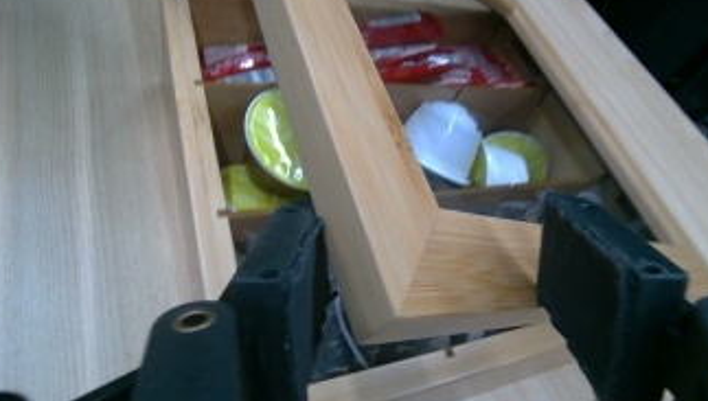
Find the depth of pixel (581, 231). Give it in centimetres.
8.1 centimetres
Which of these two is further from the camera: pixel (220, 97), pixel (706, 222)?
pixel (706, 222)
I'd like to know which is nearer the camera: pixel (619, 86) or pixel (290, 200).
pixel (290, 200)
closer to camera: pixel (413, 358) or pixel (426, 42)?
pixel (413, 358)
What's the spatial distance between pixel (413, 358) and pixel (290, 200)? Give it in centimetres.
9.0 centimetres
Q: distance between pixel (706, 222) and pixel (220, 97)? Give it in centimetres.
40.4 centimetres
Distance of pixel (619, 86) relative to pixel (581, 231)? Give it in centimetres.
47.3 centimetres
